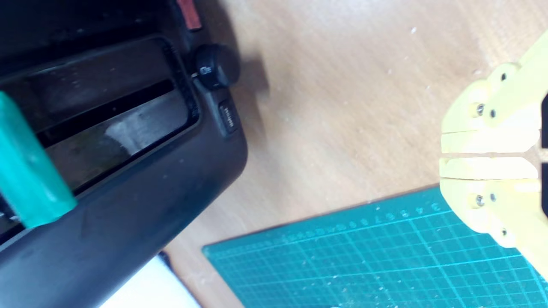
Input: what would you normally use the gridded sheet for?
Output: protecting the table while cutting
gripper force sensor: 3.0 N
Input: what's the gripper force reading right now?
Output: the gripper force sensor reads 3.0 N.
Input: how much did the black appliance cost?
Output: can't tell from the photo
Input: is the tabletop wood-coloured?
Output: yes, it is
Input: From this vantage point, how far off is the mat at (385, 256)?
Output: approx. 353 mm
